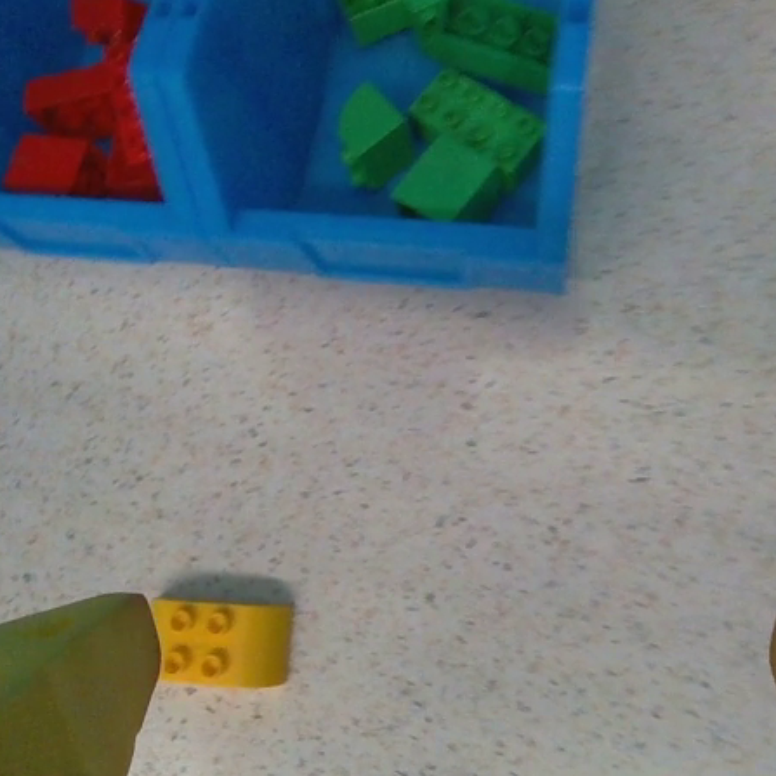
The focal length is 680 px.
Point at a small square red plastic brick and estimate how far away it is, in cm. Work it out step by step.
Location: (46, 164)
Endpoints: (10, 162), (106, 169)
Span in pixels = √((106 - 10)² + (169 - 162)²) = 96 px
Physical span ≈ 4.6 cm
Depth = focal length · physical span / span in pixels = 680 · 4.6 / 96 = 32.6 cm
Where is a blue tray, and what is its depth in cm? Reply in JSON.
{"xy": [247, 65], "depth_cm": 28.1}
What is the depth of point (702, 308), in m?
0.307
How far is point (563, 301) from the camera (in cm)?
31.6
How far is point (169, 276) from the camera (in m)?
0.348
